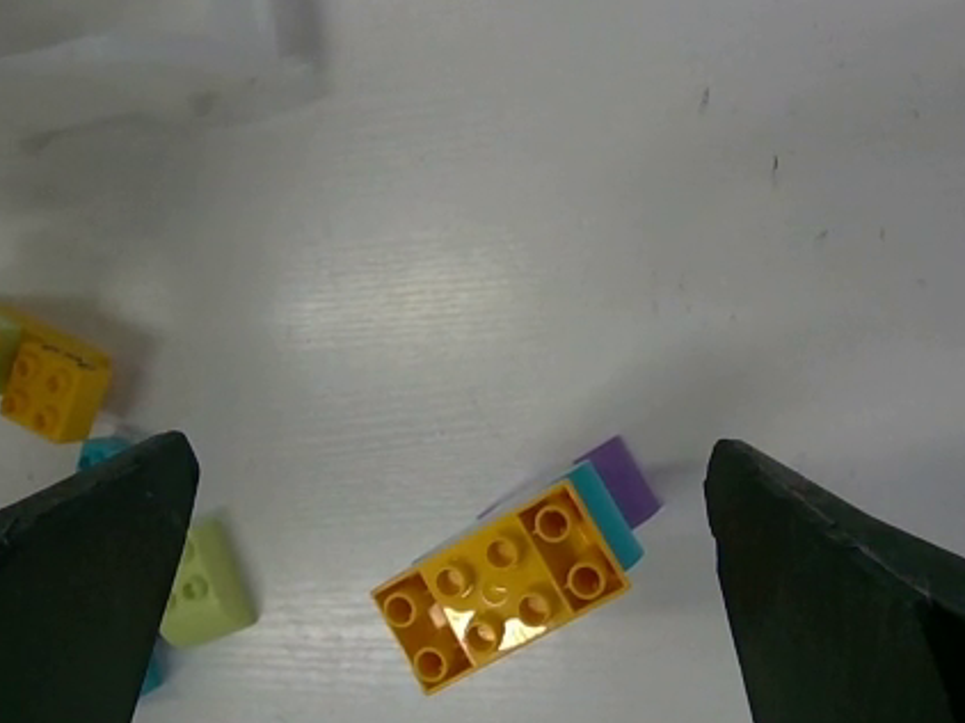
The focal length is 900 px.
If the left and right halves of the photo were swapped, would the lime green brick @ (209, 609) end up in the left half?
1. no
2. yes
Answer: 1. no
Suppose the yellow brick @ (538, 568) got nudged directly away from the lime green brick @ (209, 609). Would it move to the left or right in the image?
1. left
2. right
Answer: 2. right
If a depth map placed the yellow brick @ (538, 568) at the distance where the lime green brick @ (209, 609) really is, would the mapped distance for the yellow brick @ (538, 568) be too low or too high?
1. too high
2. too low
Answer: 1. too high
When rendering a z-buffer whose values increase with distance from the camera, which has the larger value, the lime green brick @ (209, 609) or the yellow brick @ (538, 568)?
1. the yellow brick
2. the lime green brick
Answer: 2. the lime green brick
